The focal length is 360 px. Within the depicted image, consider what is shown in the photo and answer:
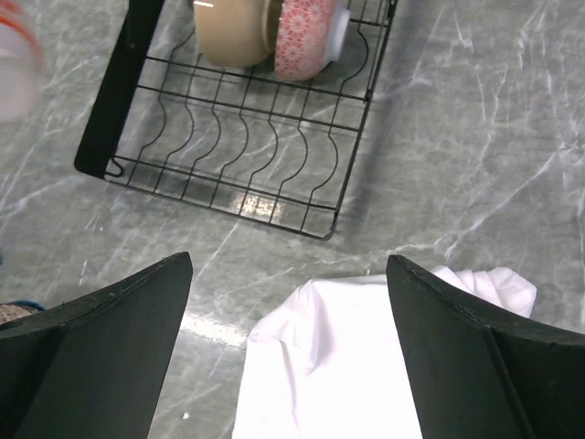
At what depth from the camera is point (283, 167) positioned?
0.42 metres

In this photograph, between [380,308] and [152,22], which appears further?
[152,22]

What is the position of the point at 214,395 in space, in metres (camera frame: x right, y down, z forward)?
(-0.097, 0.202, 0.405)

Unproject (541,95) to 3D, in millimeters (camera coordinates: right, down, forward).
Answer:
(268, -135, 394)

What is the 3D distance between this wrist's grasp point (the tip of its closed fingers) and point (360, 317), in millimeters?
247

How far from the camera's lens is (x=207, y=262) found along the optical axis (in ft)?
1.39

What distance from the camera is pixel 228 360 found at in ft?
1.33

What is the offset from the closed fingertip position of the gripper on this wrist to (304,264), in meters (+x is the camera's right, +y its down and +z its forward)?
(0.011, 0.035, 0.258)

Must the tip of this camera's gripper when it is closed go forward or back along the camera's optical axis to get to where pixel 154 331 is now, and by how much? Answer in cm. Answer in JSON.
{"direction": "back", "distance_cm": 3.6}

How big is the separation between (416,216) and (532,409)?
35.1cm

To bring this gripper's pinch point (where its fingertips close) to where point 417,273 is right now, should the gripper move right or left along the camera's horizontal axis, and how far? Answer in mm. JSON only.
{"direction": "right", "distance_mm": 43}

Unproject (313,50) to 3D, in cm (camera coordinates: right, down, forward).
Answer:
(1.4, -15.8, 33.9)

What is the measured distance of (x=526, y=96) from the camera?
396 mm

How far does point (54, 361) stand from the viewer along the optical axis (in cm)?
6.8

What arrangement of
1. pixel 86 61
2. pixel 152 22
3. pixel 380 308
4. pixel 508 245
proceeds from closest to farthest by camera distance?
pixel 380 308 → pixel 508 245 → pixel 152 22 → pixel 86 61

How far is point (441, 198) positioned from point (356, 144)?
0.365ft

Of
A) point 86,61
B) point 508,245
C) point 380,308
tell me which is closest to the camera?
point 380,308

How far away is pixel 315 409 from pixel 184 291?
30.1 cm

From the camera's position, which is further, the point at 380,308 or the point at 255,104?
the point at 255,104

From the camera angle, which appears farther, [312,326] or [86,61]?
[86,61]

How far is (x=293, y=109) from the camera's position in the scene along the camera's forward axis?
42.8 cm

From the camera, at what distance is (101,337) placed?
0.275 feet

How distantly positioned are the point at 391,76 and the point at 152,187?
0.32 meters

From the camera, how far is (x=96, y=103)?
38.0cm

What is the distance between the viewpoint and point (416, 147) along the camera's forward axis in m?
0.41

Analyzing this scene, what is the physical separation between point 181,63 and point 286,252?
0.889 ft

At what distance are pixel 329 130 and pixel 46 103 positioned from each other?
38.3 cm
